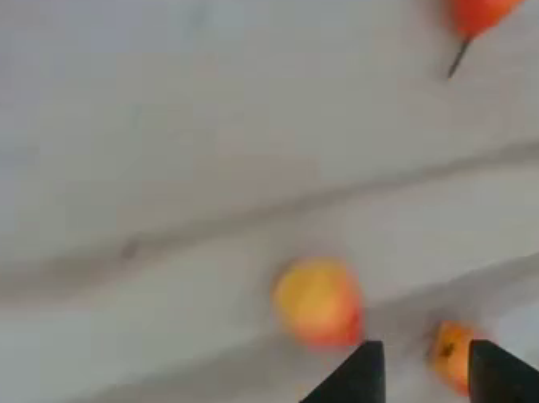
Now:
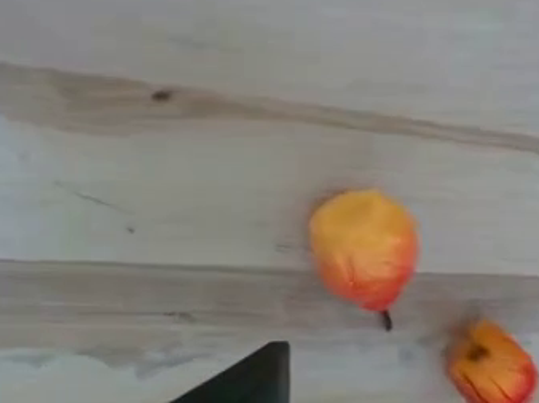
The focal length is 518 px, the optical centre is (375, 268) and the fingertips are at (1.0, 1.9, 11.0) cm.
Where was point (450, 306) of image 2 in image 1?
[417, 318]
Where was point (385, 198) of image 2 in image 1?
[324, 261]
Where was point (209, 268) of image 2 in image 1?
[209, 355]
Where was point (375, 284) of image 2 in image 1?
[336, 330]
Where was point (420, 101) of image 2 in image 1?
[328, 175]
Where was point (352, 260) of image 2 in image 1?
[309, 319]
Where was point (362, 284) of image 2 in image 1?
[325, 333]
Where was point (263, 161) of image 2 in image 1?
[221, 263]
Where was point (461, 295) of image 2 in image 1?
[423, 306]
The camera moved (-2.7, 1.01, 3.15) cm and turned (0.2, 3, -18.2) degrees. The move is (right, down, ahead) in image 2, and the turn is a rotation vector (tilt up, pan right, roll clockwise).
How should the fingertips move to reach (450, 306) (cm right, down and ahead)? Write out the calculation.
Same point in image 1: (417, 318)
Lens distortion: small
Without the rotation = (417, 318) rotated by (-0.2, -3, 18.2) degrees = (372, 326)
Parallax in x = 372 - 450 = -78 px
Pixels from centre = 372 - 375 = -3 px
Depth = (focal length * move right - pixels from centre * move ahead) / parallax = (518 * (-2.7) - (-3) * 3.15) / (-78) = (-1398.6 - (-9.45)) / (-78) = -1389.15 / (-78) = 17.8 cm
Right of the camera = (x - centre x) * depth / focal length = (450 - 375) * 17.8 / 518 = 2.6 cm
Down from the camera = (y - centre y) * depth / focal length = (306 - 268) * 17.8 / 518 = 1.3 cm
Offset = (right, down, depth) - fingertips = (2.6, 1.3, 17.8) - (1.0, 1.9, 11.0) = (1.6, -0.6, 6.8) cm
Between the fingers? no
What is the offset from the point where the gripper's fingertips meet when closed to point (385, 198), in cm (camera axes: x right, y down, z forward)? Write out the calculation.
Same point in image 1: (324, 261)
Lens distortion: small
Without the rotation = (324, 261) rotated by (-0.2, -3, 18.2) degrees = (301, 243)
Parallax in x = 301 - 385 = -84 px
Pixels from centre = 301 - 375 = -74 px
Depth = (focal length * move right - pixels from centre * move ahead) / parallax = (518 * (-2.7) - (-74) * 3.15) / (-84) = (-1398.6 - (-233.1)) / (-84) = -1165.5 / (-84) = 13.9 cm
Right of the camera = (x - centre x) * depth / focal length = (385 - 375) * 13.9 / 518 = 0.3 cm
Down from the camera = (y - centre y) * depth / focal length = (198 - 268) * 13.9 / 518 = -1.9 cm
Offset = (right, down, depth) - fingertips = (0.3, -1.9, 13.9) - (1.0, 1.9, 11.0) = (-0.7, -3.8, 2.9) cm
Between the fingers? no
